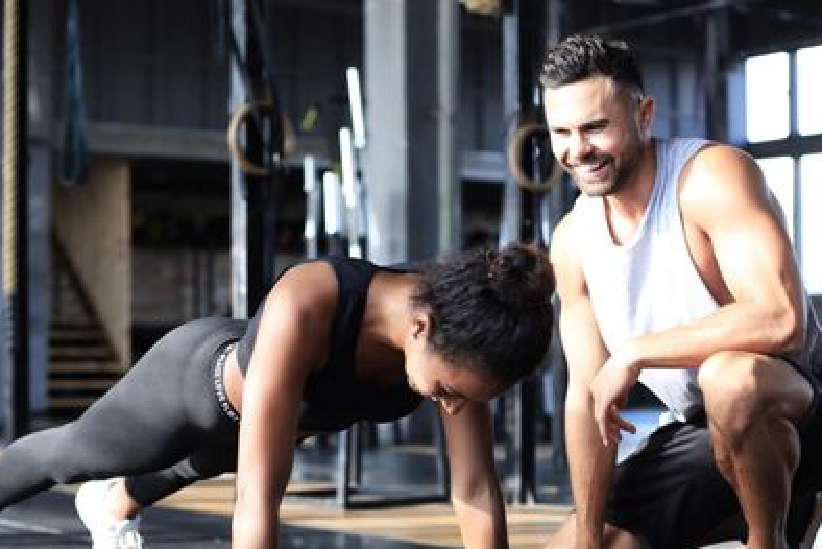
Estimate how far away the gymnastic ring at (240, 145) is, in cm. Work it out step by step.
Edge pixels: (261, 101), (261, 176)
Actual size ~ 20.0 cm
Size in the image = 176 - 101 = 75 px
Focal length ~ 1610 px
Distance from the camera = focal length * actual size / size in the image = 1610 * 20.0 / 75 = 429.3 cm
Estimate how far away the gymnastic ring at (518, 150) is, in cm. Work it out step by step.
Edge pixels: (534, 122), (535, 192)
Actual size ~ 18.8 cm
Size in the image = sqrt((535 - 534)**2 + (192 - 122)**2) = 70 px
Distance from the camera = focal length * actual size / size in the image = 1610 * 18.8 / 70 = 432.4 cm
